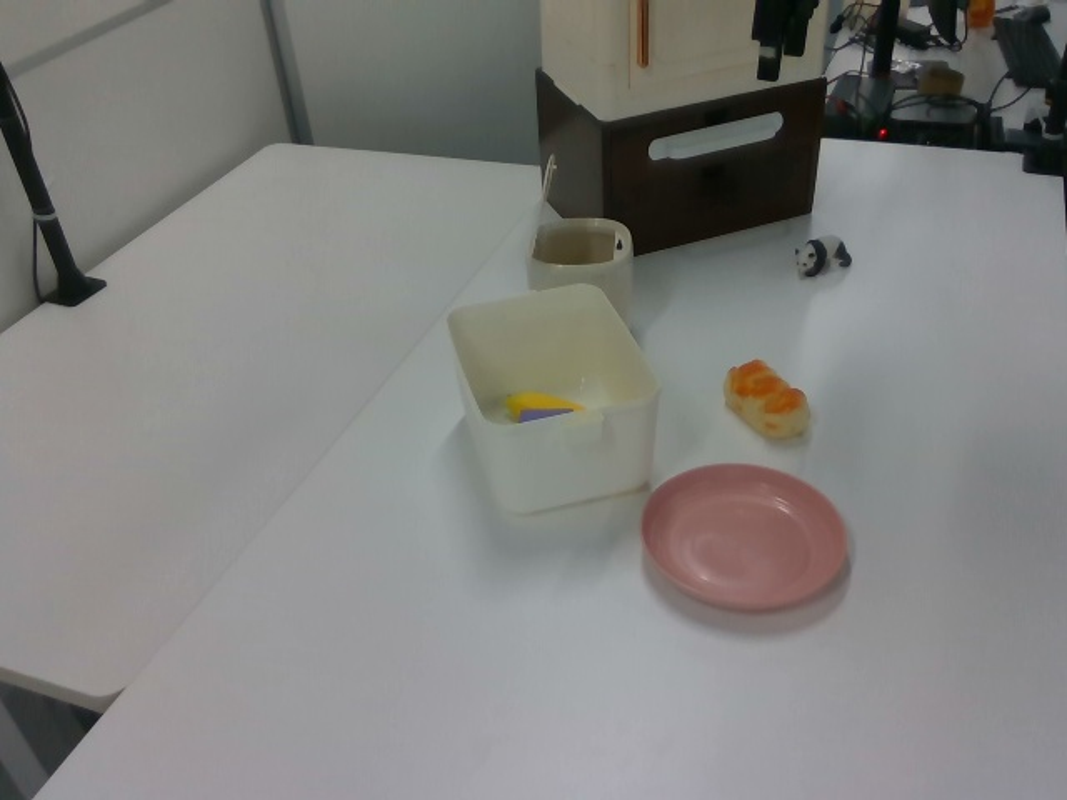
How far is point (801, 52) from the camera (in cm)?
110.9
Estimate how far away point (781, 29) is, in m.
1.015
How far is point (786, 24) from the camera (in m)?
1.017
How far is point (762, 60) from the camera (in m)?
1.034
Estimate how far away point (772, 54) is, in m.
1.025
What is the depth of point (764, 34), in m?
1.004
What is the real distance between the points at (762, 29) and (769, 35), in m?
0.025
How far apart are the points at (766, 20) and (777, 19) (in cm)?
3.5
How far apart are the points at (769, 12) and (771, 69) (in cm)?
6.1
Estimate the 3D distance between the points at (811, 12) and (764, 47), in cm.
10.3
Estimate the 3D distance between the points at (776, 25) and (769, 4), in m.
0.024
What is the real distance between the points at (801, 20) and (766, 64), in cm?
10.1
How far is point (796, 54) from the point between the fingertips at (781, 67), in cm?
4.4
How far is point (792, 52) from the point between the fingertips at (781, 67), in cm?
4.4
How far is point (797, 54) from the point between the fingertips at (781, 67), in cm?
4.4
